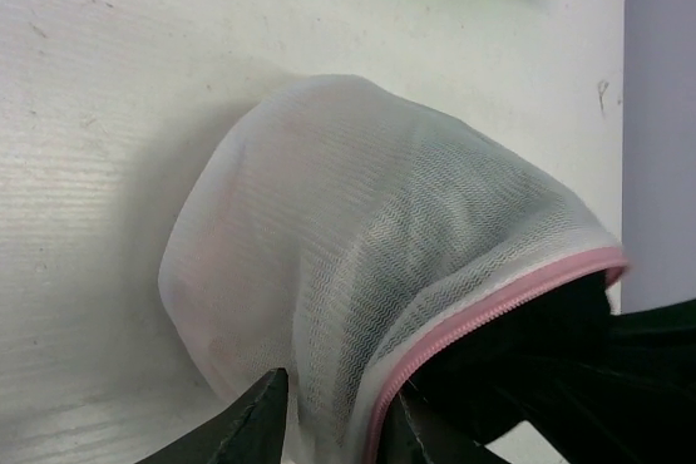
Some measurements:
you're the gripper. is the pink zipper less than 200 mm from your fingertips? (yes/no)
yes
